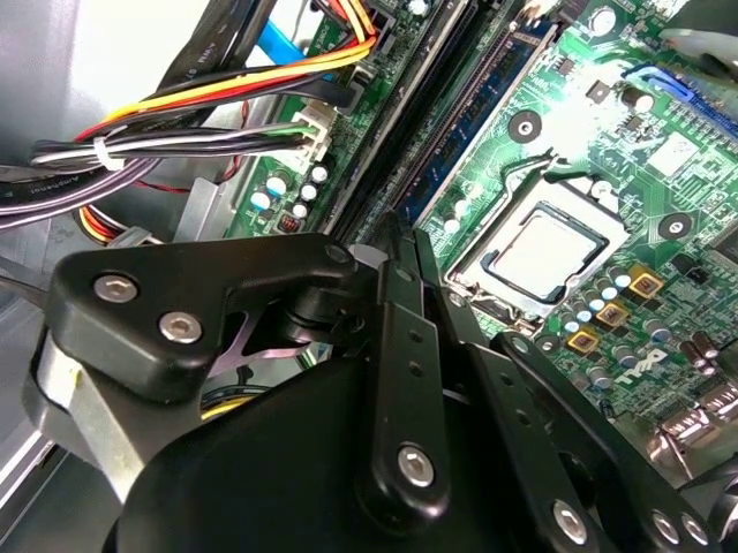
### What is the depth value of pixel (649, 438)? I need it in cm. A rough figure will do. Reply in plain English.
The scene depth at pixel (649, 438) is 24 cm.

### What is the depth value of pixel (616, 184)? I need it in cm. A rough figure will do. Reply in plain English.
The scene depth at pixel (616, 184) is 17 cm.

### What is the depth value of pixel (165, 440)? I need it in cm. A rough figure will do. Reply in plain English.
The scene depth at pixel (165, 440) is 7 cm.

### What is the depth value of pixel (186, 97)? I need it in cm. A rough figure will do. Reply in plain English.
The scene depth at pixel (186, 97) is 12 cm.

